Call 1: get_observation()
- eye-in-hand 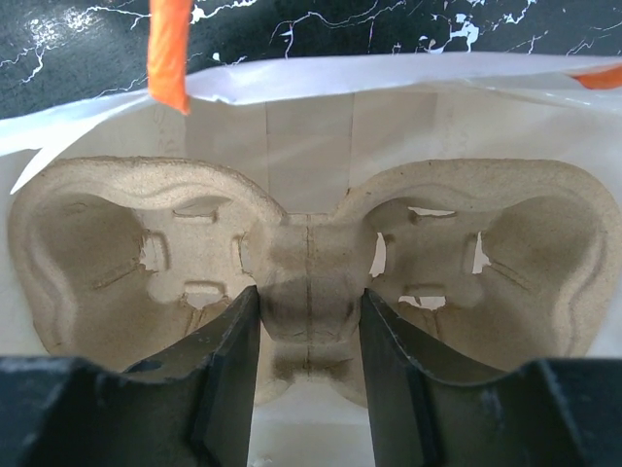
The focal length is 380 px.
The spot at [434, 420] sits 6.1 centimetres from the camera.
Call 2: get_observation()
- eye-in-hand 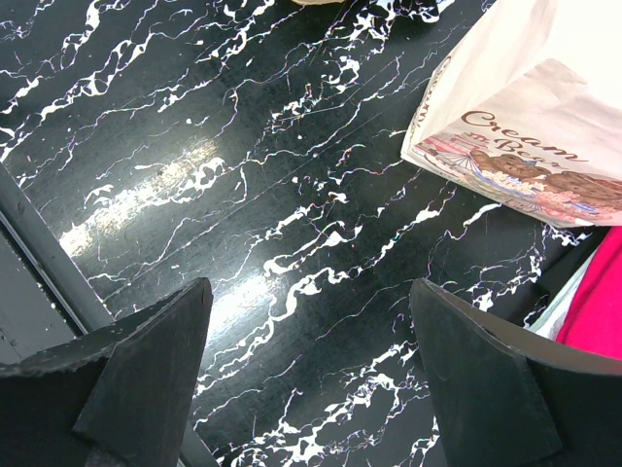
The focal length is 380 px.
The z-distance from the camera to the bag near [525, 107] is 22.3 centimetres.
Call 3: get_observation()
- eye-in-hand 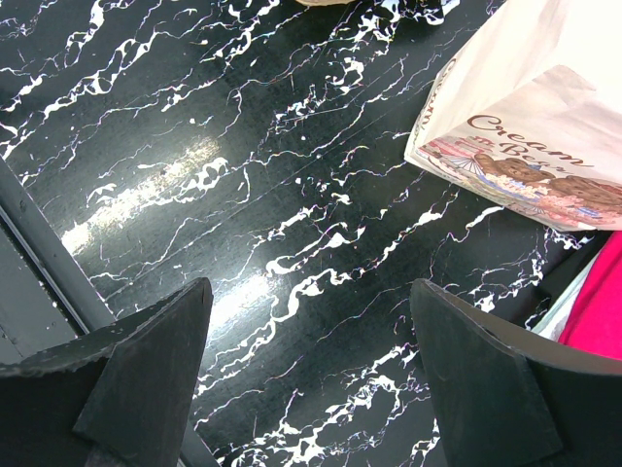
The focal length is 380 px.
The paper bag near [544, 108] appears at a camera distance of 21.3 centimetres.
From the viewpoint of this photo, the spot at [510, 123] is 24.6 centimetres away.
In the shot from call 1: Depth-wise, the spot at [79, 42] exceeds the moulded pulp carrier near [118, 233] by 12.8 centimetres.
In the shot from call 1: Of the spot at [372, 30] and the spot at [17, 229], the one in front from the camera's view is the spot at [17, 229].
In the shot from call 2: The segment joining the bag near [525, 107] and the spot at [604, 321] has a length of 28.9 centimetres.
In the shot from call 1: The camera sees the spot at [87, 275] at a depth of 15.2 centimetres.
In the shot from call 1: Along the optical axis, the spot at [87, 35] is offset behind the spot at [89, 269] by 13.3 centimetres.
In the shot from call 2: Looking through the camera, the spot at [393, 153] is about 43.8 centimetres away.
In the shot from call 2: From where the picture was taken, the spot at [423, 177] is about 44.0 centimetres away.
